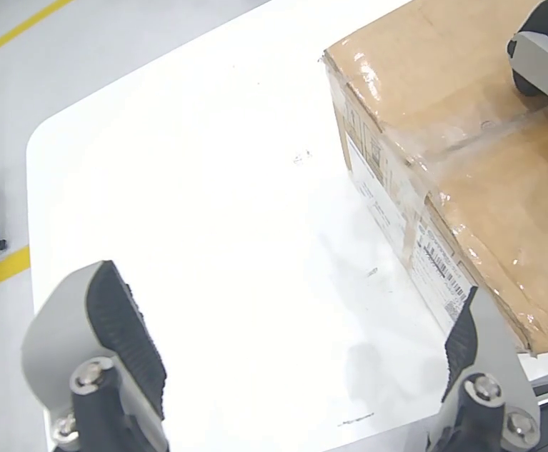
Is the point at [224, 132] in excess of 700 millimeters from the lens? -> No
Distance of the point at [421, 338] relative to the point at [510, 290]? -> Approximately 169 millimeters
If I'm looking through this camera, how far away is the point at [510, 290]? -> Approximately 161 millimeters
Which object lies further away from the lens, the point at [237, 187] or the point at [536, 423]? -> The point at [237, 187]
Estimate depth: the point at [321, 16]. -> Approximately 499 millimeters
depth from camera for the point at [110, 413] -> Approximately 71 millimeters
